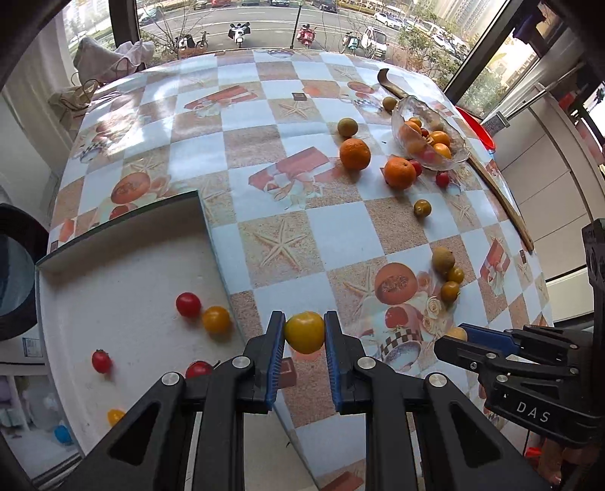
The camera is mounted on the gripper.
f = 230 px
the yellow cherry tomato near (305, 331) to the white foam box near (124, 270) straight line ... 176 mm
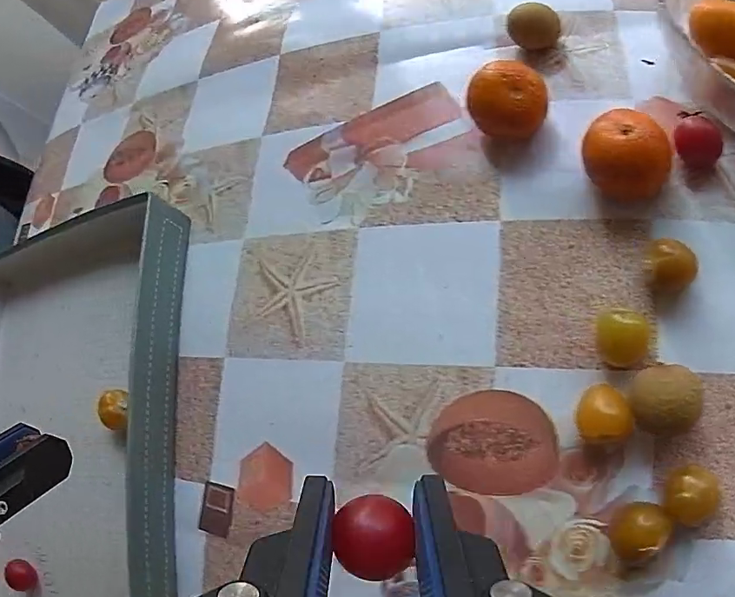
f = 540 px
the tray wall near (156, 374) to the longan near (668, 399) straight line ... 227 mm
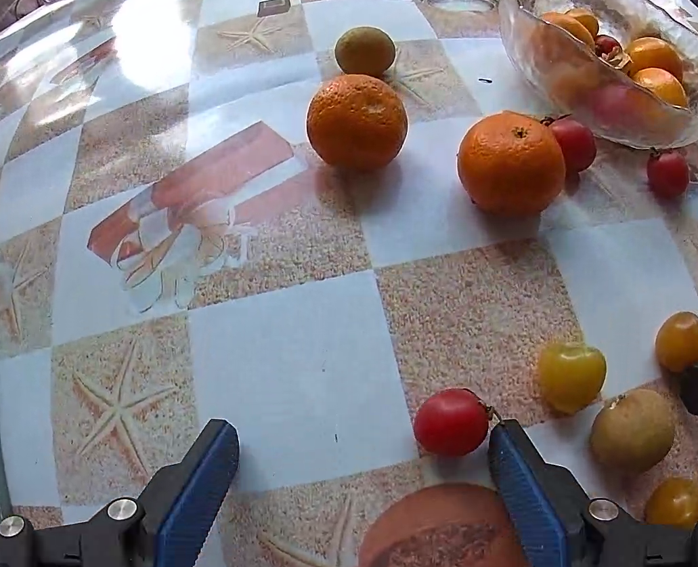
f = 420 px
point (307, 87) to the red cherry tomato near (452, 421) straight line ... 157 mm
